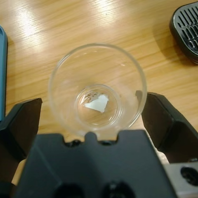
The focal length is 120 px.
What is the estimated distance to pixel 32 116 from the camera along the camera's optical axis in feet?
0.312

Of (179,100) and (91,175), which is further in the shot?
(179,100)

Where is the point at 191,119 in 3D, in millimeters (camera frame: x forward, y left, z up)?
(165, -119, -26)

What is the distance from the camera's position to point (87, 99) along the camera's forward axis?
166 mm

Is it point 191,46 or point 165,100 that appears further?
point 191,46

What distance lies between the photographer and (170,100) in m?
0.171

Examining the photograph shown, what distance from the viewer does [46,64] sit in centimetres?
18.5

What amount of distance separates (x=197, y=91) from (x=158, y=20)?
0.121 meters

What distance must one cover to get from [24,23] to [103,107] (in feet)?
0.637

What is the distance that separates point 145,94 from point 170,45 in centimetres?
12.9

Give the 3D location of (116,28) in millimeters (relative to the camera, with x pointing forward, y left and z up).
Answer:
(199, -27, 108)

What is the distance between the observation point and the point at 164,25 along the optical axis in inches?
7.85

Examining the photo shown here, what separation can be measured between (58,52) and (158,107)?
16.4cm

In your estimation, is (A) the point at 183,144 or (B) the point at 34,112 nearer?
(A) the point at 183,144

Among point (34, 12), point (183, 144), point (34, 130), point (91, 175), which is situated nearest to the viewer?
point (91, 175)

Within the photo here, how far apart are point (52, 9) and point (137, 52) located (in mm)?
160

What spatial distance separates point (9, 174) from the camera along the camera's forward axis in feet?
0.223

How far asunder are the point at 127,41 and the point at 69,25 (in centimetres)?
9.6

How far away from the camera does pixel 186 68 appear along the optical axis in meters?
0.182

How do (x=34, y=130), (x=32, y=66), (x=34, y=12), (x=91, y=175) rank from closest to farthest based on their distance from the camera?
(x=91, y=175)
(x=34, y=130)
(x=32, y=66)
(x=34, y=12)

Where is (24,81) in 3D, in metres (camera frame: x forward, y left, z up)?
(0.178, 0.111, 0.027)

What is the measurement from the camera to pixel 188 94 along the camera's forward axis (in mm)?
173

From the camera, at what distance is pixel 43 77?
18.0 cm
